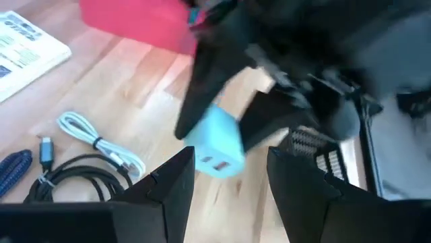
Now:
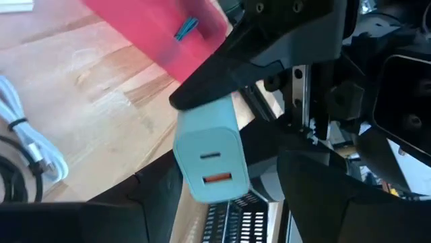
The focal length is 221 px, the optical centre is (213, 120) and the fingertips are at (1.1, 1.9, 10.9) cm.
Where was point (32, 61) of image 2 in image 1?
[88, 93]
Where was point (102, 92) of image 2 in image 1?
[146, 96]
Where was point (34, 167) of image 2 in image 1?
[121, 170]
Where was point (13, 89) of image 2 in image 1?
[85, 119]
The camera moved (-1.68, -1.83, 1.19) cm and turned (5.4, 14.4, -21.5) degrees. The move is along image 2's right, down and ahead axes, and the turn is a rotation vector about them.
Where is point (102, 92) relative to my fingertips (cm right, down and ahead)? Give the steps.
Match in image 1: (146, 96)
Lens distortion: small
Without the rotation = (146, 96) rotated by (-5.4, -14.4, 21.5) degrees = (93, 79)
Shift in y = 79 - 92 = -13 px
Pixels from centre = 79 - 120 = -41 px
Depth = (focal length × move down - pixels from centre × move ahead) / shift = (221 × (-1.83) - (-41) × 1.19) / (-13) = (-404.43 - (-48.79)) / (-13) = -355.64 / (-13) = 27.4 cm
Right of the camera ≈ -14.0 cm
Down from the camera ≈ -3.5 cm
Offset = (right, down, depth) - fingertips = (-14.0, -3.5, 27.4) - (1.1, 1.9, 10.9) = (-15.1, -5.4, 16.5) cm
Between the fingers? no
